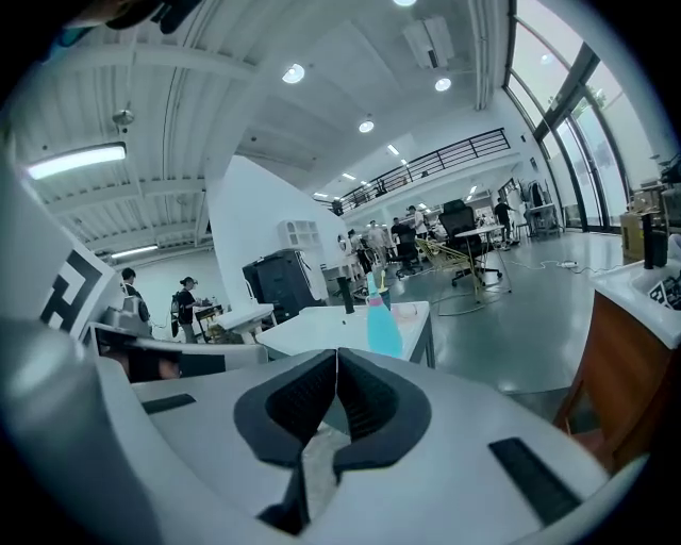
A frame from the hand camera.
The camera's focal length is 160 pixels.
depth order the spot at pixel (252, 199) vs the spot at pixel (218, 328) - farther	spot at pixel (252, 199)
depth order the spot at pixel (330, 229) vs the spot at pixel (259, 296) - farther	spot at pixel (330, 229)
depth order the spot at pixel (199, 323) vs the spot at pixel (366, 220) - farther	spot at pixel (366, 220)
